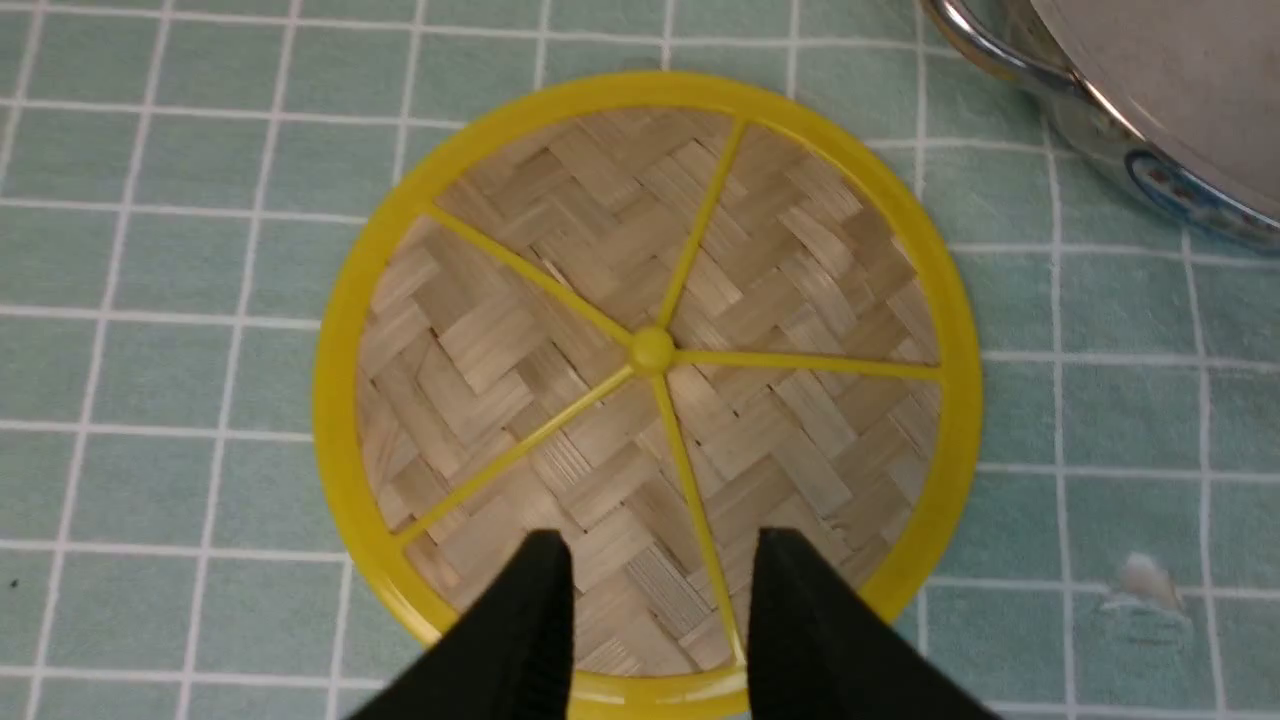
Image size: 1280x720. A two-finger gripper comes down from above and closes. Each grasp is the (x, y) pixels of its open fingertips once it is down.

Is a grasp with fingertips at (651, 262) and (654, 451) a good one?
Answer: Yes

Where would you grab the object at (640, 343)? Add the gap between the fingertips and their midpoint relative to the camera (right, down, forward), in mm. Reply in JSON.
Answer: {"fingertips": [[642, 306], [652, 404]], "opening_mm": 31, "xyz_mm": [1, -5, 280]}

